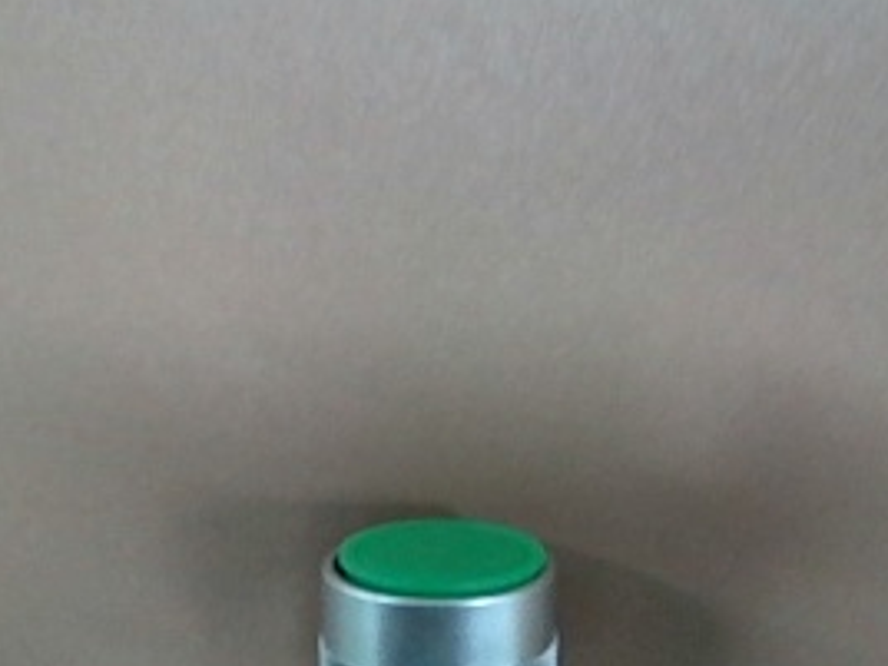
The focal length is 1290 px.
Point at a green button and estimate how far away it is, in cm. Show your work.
Pixel: (405, 555)
Endpoints: (339, 559), (548, 559)
Size in pixels = 548 - 339 = 209 px
Physical size: about 2.4 cm
Distance = focal length * physical size / size in pixels = 1290 * 2.4 / 209 = 14.8 cm
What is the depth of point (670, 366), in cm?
16.2
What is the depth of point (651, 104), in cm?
15.7
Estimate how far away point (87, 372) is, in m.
0.163
